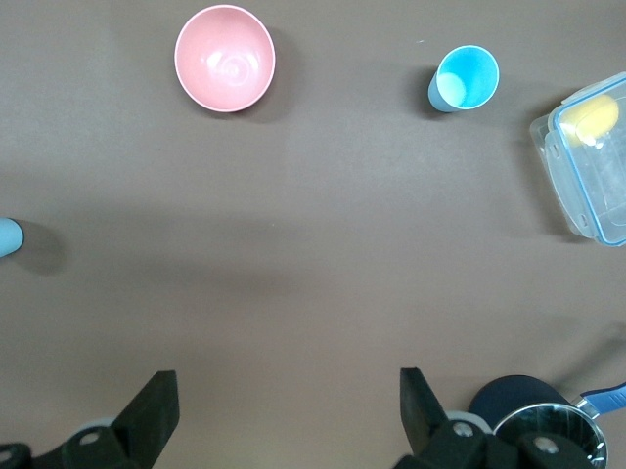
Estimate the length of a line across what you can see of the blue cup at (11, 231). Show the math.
Physical span ≈ 4.9 cm
Opposite edges: (11, 220), (11, 252)
Span in the image = 252 − 220 = 32 px
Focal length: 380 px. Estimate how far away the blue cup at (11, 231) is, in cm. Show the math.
Distance = focal length × physical span ÷ span in the image = 380 × 4.9 ÷ 32 = 58.2 cm
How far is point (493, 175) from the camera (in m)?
0.56
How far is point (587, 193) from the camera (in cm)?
49.1
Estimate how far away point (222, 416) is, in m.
0.64
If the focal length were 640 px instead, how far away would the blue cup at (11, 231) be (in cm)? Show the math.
Distance = focal length × physical span ÷ span in the image = 640 × 4.9 ÷ 32 = 98.0 cm
